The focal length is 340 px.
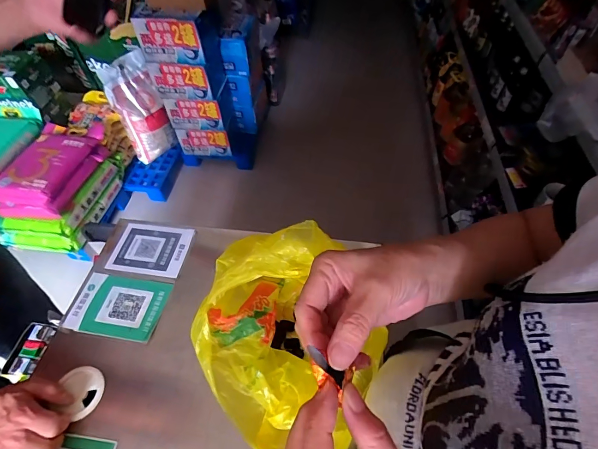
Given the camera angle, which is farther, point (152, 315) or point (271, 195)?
point (271, 195)

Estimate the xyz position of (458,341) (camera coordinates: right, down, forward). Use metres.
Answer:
(0.146, 0.107, 0.313)

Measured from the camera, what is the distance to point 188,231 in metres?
0.633

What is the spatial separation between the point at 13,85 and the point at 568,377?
2.059 m

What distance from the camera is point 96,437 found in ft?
1.438

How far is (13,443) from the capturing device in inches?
15.68

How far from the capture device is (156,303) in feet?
1.807

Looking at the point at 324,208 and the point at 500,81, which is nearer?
the point at 500,81

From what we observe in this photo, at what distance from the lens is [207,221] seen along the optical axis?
2.061 m

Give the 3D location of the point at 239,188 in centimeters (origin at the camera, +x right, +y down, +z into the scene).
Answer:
(-35.8, -21.7, 205.0)

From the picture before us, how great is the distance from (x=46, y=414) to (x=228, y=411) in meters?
0.225

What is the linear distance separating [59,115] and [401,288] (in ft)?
6.907

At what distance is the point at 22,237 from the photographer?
4.798ft

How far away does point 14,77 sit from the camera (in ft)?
4.939

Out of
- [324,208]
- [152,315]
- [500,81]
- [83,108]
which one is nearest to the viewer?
[152,315]

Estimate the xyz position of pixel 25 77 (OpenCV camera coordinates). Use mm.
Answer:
(-1232, -659, 1537)

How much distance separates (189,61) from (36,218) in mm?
937

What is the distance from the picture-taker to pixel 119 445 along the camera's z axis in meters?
0.434

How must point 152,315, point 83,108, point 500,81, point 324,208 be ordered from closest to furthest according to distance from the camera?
point 152,315 → point 500,81 → point 83,108 → point 324,208

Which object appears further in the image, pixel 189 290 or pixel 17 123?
pixel 17 123

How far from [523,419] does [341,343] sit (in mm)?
105

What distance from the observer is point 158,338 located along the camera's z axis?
0.515 m

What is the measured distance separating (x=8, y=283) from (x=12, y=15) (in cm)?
47.7
